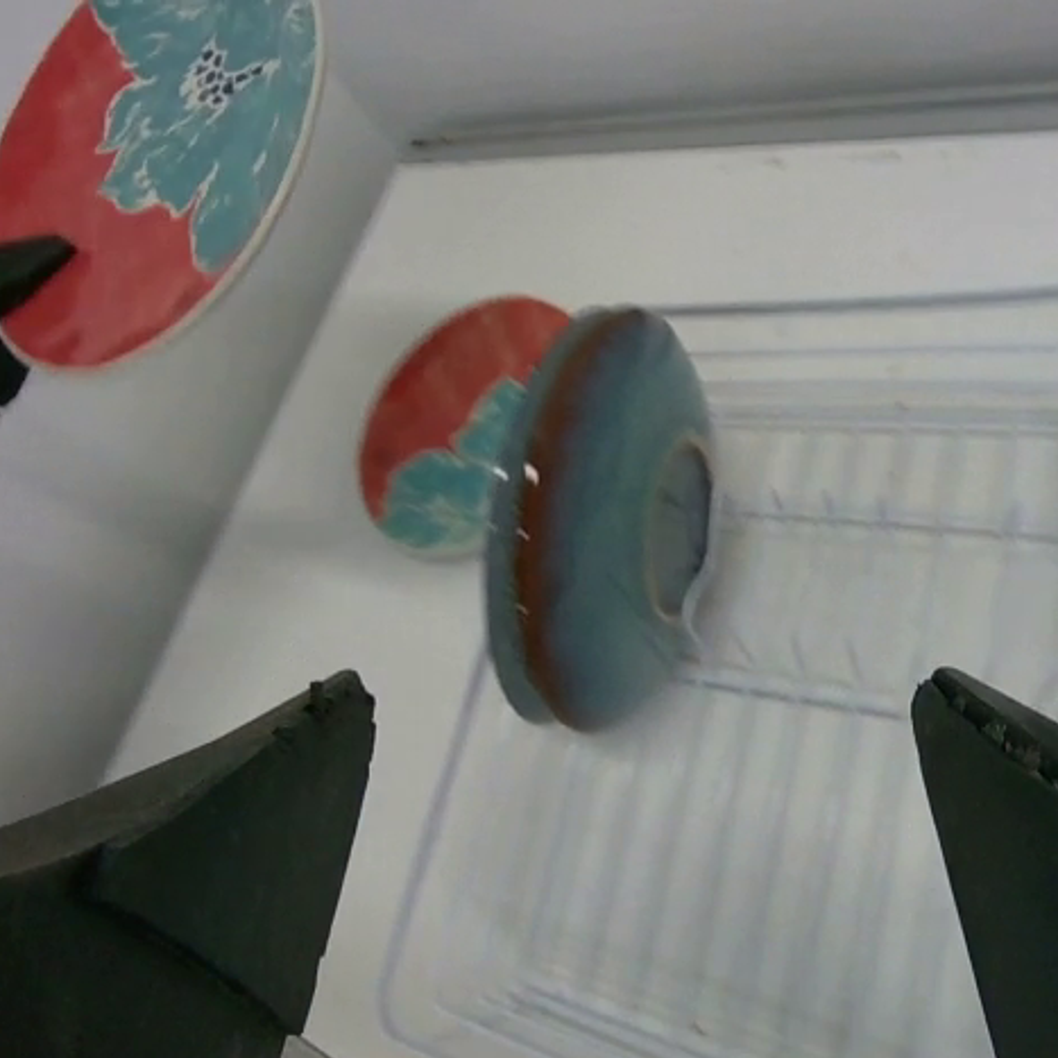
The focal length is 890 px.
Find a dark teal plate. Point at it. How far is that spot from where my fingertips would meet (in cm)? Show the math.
Where the fingertips would meet: at (640, 690), depth: about 14.9 cm
Dark teal plate: at (599, 544), depth: about 38.6 cm
Ahead = object depth - fingertip depth = 38.6 - 14.9 = 23.7 cm
Right of the fingertips: about -2.1 cm
Down from the fingertips: about -2.6 cm
Total distance = sqrt(ahead^2 + right^2 + down^2) = sqrt(23.7^2 + (-2.1)^2 + (-2.6)^2) = 23.9 cm
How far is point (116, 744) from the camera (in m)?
0.796
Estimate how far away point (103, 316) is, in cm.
39.0
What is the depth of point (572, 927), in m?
0.511
